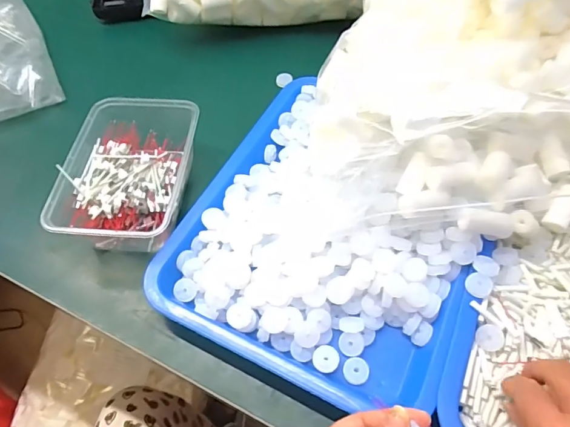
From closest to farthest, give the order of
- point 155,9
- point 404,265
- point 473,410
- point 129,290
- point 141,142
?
point 473,410 → point 404,265 → point 129,290 → point 141,142 → point 155,9

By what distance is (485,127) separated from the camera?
37.1 centimetres

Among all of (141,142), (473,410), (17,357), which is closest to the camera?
(473,410)

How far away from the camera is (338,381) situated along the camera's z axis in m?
0.348

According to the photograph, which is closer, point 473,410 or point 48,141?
point 473,410

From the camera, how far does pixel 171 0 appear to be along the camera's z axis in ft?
1.821

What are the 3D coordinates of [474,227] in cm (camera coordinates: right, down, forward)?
(16.1, 1.2, 36.5)

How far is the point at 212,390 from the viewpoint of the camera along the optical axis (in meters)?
0.358

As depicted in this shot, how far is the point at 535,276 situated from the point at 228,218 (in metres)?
0.276

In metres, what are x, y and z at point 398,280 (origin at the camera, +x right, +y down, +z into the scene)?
(0.097, 0.057, 0.365)

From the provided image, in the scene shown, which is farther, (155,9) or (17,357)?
(17,357)

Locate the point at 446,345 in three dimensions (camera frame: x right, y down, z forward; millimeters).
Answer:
(127, 104, 339)

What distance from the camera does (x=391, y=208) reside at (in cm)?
37.4

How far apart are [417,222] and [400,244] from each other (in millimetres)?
25

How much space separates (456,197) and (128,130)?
34.4 cm

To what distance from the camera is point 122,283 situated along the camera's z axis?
0.419 meters

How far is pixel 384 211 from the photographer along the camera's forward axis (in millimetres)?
376

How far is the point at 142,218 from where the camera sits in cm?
44.1

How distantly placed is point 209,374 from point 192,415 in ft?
1.154

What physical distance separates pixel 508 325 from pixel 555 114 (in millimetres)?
181

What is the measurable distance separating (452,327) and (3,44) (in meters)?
0.653

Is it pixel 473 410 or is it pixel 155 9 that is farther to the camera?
pixel 155 9

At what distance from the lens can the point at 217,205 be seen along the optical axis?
0.423 metres
